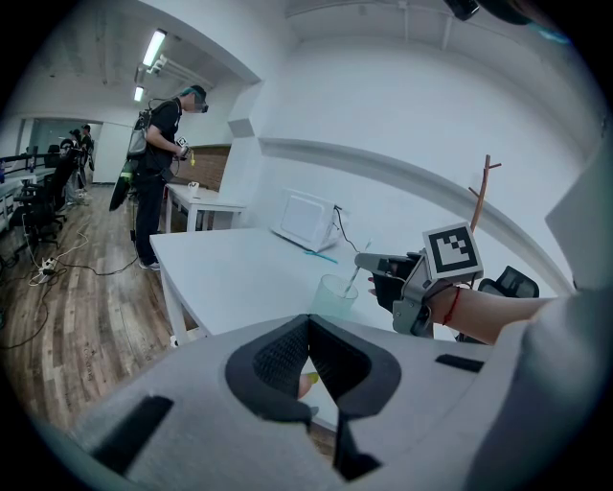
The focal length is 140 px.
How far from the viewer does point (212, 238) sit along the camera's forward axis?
1.574 ft

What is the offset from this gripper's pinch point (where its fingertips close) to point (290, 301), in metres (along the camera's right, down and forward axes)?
(-0.045, 0.079, 0.217)

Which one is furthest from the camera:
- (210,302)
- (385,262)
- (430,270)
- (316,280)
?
(316,280)

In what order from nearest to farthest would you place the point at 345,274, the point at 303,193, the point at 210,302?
1. the point at 210,302
2. the point at 345,274
3. the point at 303,193

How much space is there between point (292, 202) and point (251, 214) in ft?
3.637

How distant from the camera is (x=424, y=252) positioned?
16.5 cm

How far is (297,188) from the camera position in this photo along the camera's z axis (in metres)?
1.329

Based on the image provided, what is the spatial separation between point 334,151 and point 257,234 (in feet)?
3.293

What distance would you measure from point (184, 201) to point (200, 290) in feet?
3.690

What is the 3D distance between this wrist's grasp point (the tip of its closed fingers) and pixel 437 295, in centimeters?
16.7

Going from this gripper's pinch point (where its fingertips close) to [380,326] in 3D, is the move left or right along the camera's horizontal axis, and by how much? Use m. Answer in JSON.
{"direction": "right", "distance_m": 0.188}

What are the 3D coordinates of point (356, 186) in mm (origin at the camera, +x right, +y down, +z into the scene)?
(409, -480, 1098)

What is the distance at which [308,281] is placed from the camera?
1.460 feet

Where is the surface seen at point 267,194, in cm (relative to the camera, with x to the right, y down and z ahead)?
(-42.0, -55.4, 148.9)

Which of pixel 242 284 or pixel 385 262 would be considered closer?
pixel 385 262

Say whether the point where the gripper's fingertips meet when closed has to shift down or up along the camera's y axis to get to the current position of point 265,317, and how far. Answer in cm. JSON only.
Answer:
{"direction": "down", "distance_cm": 8.6}

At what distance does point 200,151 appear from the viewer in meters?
2.111

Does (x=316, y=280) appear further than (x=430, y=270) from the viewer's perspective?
Yes

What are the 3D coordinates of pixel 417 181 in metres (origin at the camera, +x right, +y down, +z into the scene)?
(0.837, -0.483, 0.890)

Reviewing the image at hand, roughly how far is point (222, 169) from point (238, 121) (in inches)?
35.52

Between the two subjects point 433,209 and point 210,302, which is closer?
point 210,302

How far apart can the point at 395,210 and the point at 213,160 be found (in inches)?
105.73

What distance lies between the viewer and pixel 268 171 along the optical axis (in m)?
1.451

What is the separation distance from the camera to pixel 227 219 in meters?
1.612

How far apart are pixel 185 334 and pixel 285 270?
0.579m

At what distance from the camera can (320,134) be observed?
1.029 m

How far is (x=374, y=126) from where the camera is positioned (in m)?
0.847
